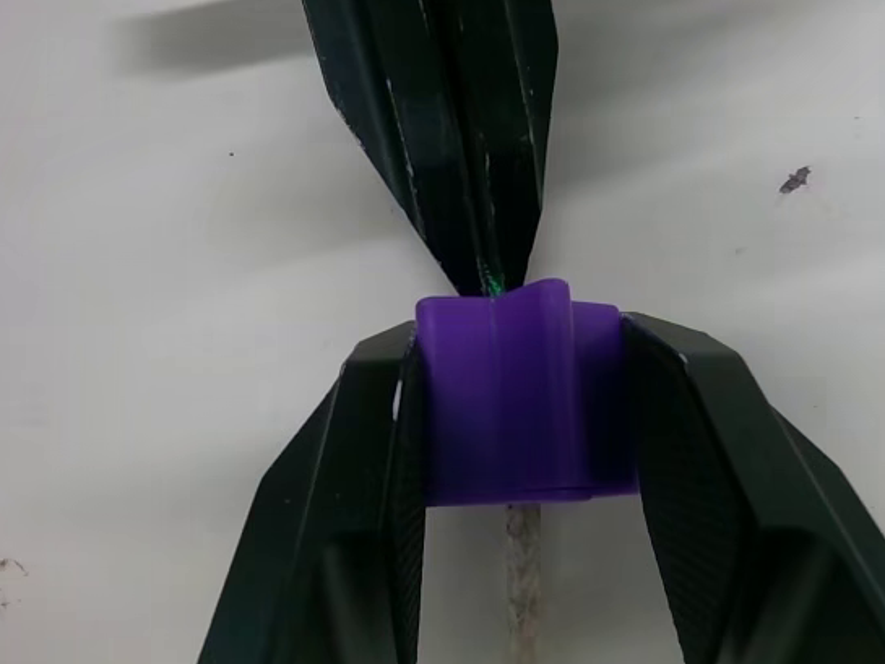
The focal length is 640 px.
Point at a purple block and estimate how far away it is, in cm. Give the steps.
Position in the image: (515, 388)
Endpoints: (520, 287), (531, 501)
Size in the image = √((531 − 520)² + (501 − 287)²) = 214 px
True size ≈ 2.7 cm
Distance = focal length × true size ÷ size in the image = 640 × 2.7 ÷ 214 = 8.1 cm
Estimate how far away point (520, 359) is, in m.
0.084
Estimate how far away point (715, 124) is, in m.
0.124
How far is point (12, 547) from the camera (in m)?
0.105
